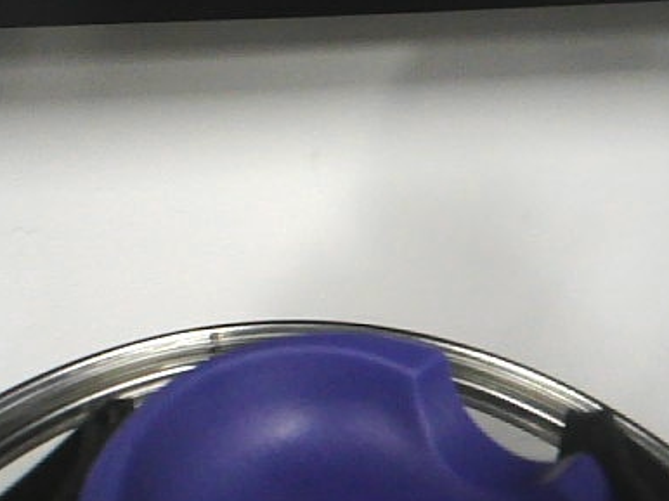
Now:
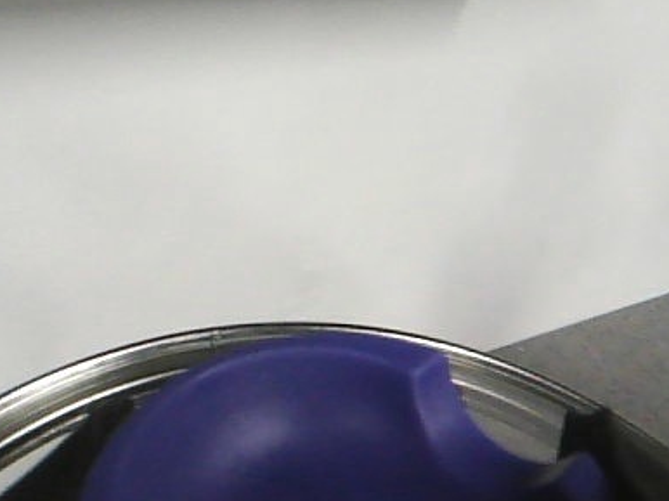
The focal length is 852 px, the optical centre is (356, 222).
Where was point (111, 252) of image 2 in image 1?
[615, 297]
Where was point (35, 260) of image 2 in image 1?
[551, 297]
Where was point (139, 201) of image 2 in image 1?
[648, 253]
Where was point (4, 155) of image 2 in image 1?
[548, 201]
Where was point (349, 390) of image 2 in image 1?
moved
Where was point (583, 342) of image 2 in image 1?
out of view
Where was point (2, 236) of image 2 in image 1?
[531, 272]
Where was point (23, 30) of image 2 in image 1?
[586, 94]
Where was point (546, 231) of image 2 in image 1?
out of view
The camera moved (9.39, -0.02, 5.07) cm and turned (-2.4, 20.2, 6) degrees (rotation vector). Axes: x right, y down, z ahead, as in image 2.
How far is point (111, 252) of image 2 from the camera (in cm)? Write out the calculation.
Same point in image 1: (615, 297)
Lens distortion: small
With the camera's turn undone = (615, 297) rotated by (2.4, -20.2, -6) degrees = (311, 248)
Shift in x = 311 − 111 = 200 px
Pixels from centre = 311 − 356 = -45 px
Depth = (focal length × move right − pixels from centre × move ahead) / shift = (852 × 9.39 − (-45) × 5.07) / 200 = (8000.28 − (-228.15)) / 200 = 8228.43 / 200 = 41.1 cm
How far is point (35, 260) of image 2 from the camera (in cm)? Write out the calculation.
Same point in image 1: (551, 297)
Lens distortion: small
With the camera's turn undone = (551, 297) rotated by (2.4, -20.2, -6) degrees = (252, 255)
Shift in x = 252 − 35 = 217 px
Pixels from centre = 252 − 356 = -104 px
Depth = (focal length × move right − pixels from centre × move ahead) / shift = (852 × 9.39 − (-104) × 5.07) / 217 = (8000.28 − (-527.28)) / 217 = 8527.56 / 217 = 39.3 cm
